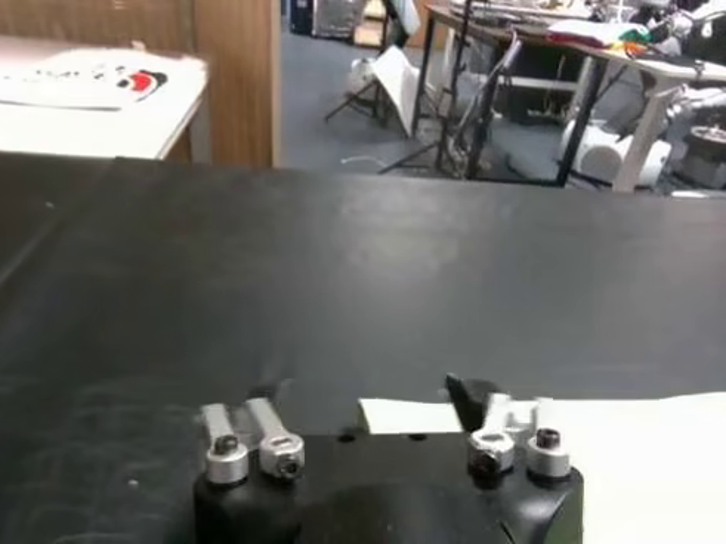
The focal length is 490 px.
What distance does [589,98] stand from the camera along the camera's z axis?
7.378 feet

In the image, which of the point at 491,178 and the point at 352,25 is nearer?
the point at 491,178

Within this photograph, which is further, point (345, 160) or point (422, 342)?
point (345, 160)

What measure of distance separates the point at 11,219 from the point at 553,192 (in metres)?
0.534

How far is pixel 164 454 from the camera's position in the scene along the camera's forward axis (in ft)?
0.766

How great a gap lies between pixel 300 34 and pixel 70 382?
6510 millimetres

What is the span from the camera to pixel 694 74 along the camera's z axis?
4.591 ft

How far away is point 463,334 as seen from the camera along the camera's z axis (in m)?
0.337

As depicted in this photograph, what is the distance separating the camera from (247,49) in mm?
917

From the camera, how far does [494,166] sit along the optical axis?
2917 mm

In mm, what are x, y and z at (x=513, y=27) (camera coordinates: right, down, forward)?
(654, -1062, 2120)

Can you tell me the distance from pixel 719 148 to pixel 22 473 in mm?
3490

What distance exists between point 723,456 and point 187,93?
0.788 m

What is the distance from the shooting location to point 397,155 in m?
2.878

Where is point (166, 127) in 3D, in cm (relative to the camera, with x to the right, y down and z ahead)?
(-26.4, -19.3, 64.4)

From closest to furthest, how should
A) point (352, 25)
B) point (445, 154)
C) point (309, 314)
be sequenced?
point (309, 314)
point (445, 154)
point (352, 25)

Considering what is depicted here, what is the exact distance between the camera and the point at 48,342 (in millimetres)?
284

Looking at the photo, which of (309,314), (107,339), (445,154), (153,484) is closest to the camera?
(153,484)

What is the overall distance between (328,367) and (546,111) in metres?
4.096

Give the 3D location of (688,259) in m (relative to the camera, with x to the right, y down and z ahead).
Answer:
(0.307, -0.012, 0.463)

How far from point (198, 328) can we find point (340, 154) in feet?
8.497

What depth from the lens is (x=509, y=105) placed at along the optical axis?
390.1cm

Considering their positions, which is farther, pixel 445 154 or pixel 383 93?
pixel 383 93
